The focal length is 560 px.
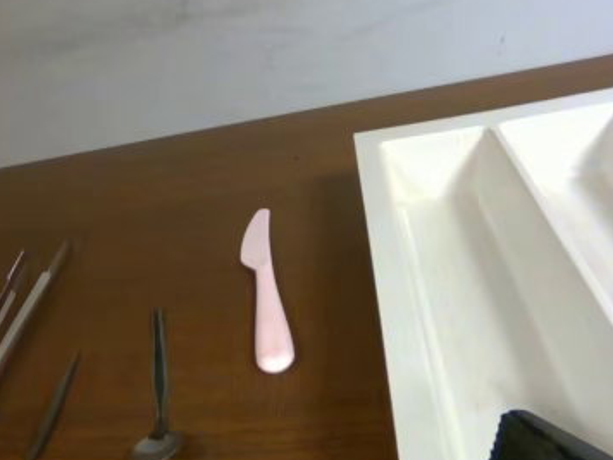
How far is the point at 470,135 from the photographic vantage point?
398 mm

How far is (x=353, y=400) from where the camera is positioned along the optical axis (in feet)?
0.939

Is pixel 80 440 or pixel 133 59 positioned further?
pixel 133 59

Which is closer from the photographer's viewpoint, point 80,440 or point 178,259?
point 80,440

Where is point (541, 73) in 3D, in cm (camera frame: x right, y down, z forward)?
(22.0, -14.8, 56.6)

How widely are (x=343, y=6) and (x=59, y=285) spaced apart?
1.187 feet

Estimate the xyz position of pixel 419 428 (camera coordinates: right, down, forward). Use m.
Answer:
(0.039, 0.071, 0.203)

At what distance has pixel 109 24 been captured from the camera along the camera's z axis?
54.0cm

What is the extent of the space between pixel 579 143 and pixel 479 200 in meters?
0.078

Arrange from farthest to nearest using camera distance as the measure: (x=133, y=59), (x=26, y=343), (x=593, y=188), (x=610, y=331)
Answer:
(x=133, y=59) → (x=593, y=188) → (x=26, y=343) → (x=610, y=331)

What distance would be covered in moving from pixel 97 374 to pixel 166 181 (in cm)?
23.9

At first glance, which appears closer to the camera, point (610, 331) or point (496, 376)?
point (610, 331)

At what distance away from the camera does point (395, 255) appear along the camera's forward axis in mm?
289

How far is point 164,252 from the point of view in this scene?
424mm

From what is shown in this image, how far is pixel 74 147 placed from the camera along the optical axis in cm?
61.4

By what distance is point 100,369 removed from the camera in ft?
1.087

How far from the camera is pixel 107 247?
0.446 metres

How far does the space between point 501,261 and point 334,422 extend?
0.148 m

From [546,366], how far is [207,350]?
181mm

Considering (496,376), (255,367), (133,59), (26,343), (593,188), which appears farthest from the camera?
(133,59)

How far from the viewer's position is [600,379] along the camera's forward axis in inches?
9.64

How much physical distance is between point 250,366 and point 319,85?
35.0 cm

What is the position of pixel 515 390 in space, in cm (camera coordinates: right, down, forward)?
(9.8, 7.6, 27.8)
